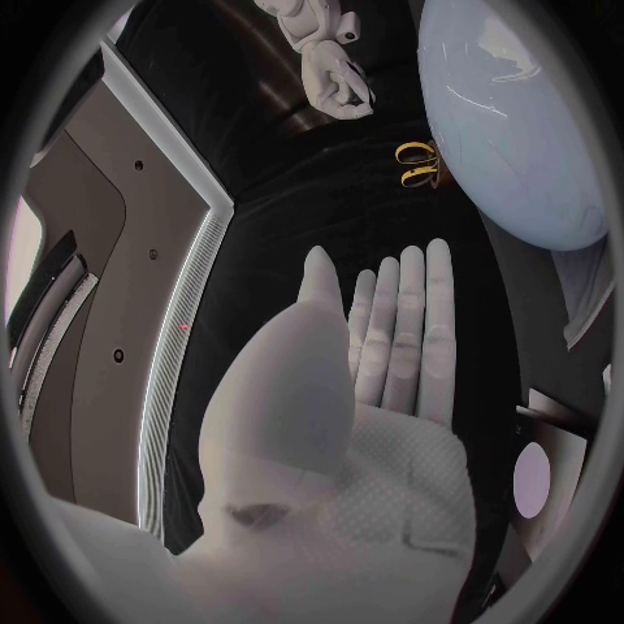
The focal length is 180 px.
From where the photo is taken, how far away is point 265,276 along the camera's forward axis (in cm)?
101.9

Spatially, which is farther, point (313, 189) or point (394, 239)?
point (313, 189)

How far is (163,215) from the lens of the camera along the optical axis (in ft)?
3.167

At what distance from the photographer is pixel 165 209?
3.204 ft

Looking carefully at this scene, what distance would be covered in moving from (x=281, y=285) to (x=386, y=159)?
904 millimetres

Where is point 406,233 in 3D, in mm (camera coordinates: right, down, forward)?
(427, -290, 711)

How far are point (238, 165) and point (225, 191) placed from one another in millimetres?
298

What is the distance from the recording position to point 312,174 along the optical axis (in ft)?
3.797

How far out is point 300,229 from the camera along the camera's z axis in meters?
1.015

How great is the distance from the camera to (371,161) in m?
0.933

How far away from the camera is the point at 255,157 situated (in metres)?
1.202

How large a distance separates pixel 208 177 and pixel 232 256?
0.703 meters

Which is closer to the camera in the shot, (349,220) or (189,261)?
(349,220)

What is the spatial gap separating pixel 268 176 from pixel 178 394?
162.8 centimetres

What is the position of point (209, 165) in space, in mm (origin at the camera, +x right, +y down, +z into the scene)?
(-944, -1075, 1239)

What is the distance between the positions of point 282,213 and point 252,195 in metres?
0.561

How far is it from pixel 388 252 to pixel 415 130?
83.7 centimetres

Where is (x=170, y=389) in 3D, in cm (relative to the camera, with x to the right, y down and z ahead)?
(-109.1, 47.5, 104.1)

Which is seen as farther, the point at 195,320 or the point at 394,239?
the point at 195,320

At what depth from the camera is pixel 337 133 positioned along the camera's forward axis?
1006 millimetres

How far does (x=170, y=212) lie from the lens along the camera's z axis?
1.019 metres
